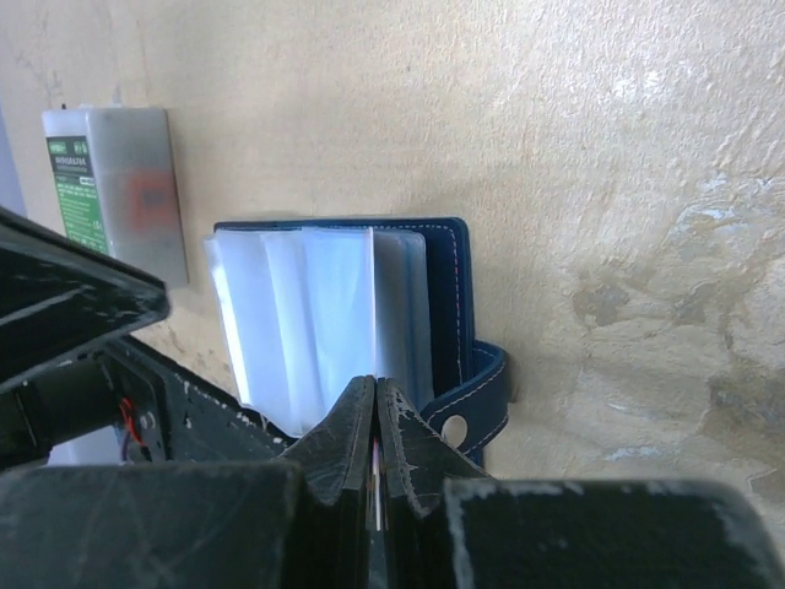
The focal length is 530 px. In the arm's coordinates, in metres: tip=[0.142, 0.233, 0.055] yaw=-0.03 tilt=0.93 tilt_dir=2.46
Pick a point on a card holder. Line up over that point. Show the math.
Card holder: at (455, 344)
Where the gripper would land: (471, 355)
Gap right in the image ≈ -0.006 m
Gap up in the image ≈ 0.003 m
Image right, in the arm's axes = (cos(yaw), sin(yaw)) = (cos(-0.03), sin(-0.03)) = (1.000, -0.030)
Image up, in the arm's axes = (-sin(yaw), cos(yaw)) = (0.030, 1.000)
Move = gap right * image right + gap up * image up = -0.006 * (1.000, -0.030) + 0.003 * (0.030, 1.000) = (-0.006, 0.003) m
Goal = tip + move = (0.142, 0.233) + (-0.006, 0.003) = (0.136, 0.236) m
Distance to move = sqrt((-0.006)^2 + 0.003^2) = 0.007 m
Lined up to begin with (within 0.02 m)? 0.007 < 0.02, so yes
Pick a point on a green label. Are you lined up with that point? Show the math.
Green label: at (69, 147)
Where the gripper would land: (471, 355)
Gap right in the image ≈ -0.251 m
Gap up in the image ≈ 0.063 m
Image right, in the arm's axes = (cos(yaw), sin(yaw)) = (cos(-0.03), sin(-0.03)) = (1.000, -0.030)
Image up, in the arm's axes = (-sin(yaw), cos(yaw)) = (0.030, 1.000)
Move = gap right * image right + gap up * image up = -0.251 * (1.000, -0.030) + 0.063 * (0.030, 1.000) = (-0.249, 0.071) m
Goal = tip + move = (0.142, 0.233) + (-0.249, 0.071) = (-0.107, 0.304) m
Distance to move = sqrt((-0.249)^2 + 0.071^2) = 0.259 m
Lined up (within 0.02 m)? 0.259 >= 0.02, so no
